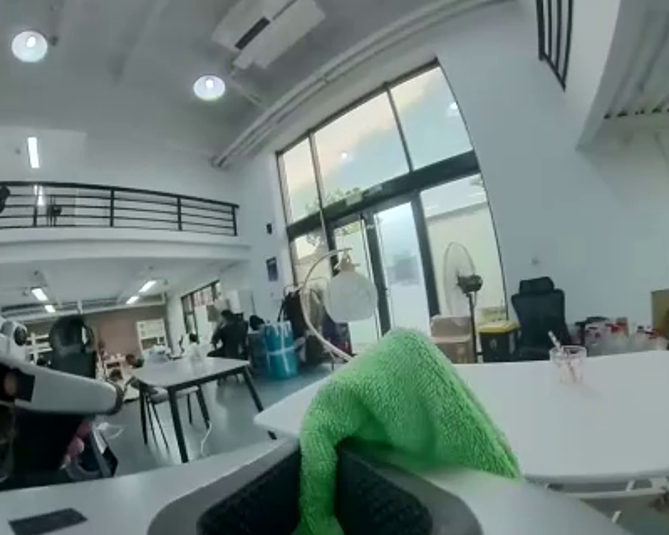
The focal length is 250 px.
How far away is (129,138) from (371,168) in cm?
454.4

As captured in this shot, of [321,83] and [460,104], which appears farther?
[321,83]

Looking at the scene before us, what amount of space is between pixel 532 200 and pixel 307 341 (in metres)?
3.792

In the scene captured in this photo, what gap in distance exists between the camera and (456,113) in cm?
334.8

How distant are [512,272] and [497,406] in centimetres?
285.4

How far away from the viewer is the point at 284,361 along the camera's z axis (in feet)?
11.828

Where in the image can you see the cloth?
(393,389)

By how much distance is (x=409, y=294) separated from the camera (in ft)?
11.994

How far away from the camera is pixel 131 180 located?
3.888 m

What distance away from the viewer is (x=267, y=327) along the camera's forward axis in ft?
12.320

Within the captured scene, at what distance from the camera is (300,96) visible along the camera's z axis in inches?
165.56

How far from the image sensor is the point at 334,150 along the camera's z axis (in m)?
4.612

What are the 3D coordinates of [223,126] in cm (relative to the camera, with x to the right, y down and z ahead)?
(-258.9, -350.2, 565.4)

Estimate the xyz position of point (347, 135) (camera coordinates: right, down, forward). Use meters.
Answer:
(0.255, -2.390, 4.471)

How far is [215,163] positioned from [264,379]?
4.780 metres

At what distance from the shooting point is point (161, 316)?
5936 millimetres

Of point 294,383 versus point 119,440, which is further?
point 294,383

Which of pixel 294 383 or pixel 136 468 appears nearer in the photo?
pixel 136 468
